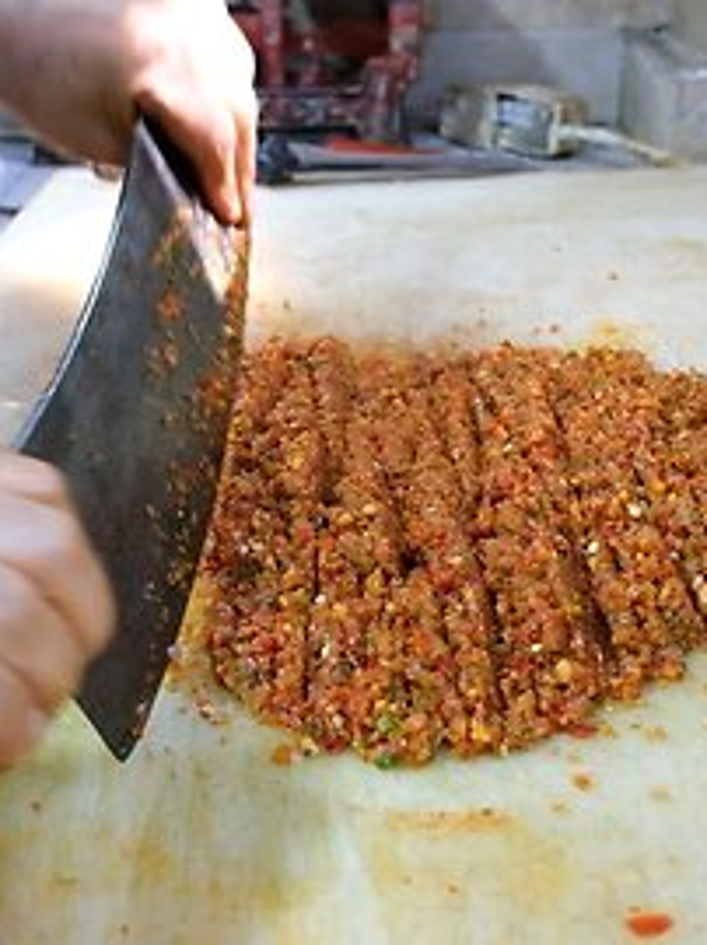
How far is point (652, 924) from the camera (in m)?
0.760
